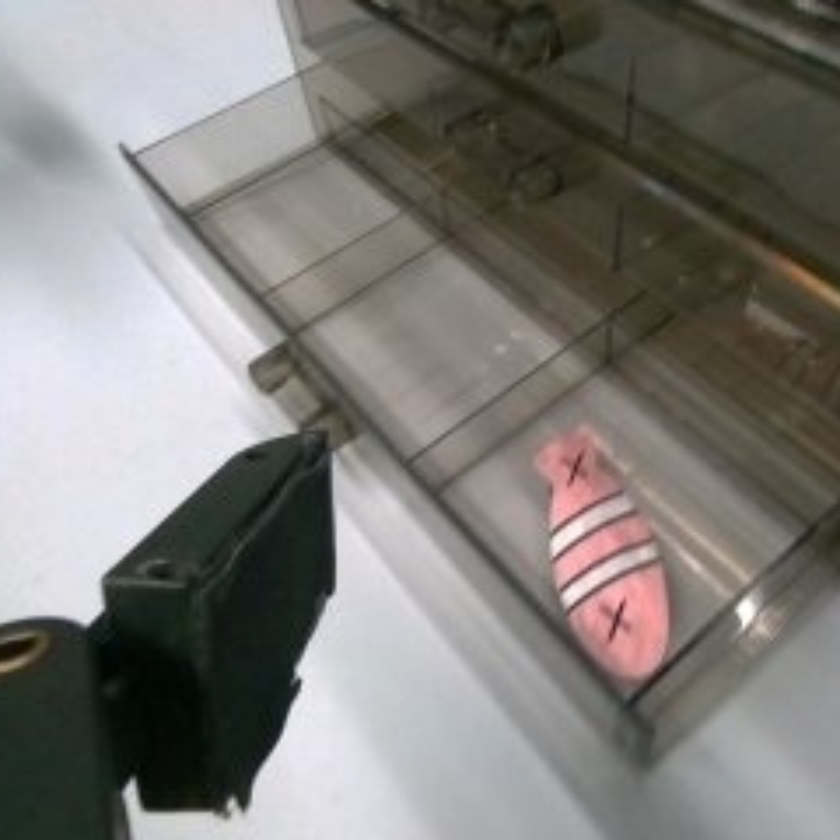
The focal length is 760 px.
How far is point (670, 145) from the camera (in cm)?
14.2
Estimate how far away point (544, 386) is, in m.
0.204
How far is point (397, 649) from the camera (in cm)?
16.5
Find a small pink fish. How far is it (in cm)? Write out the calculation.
Location: (603, 551)
Edge pixels: (556, 572), (652, 540)
Apparent span = √((652 - 556)² + (572 - 540)²) = 101 px
True span ≈ 2.2 cm
Distance = focal length · true span / apparent span = 760 · 2.2 / 101 = 16.6 cm
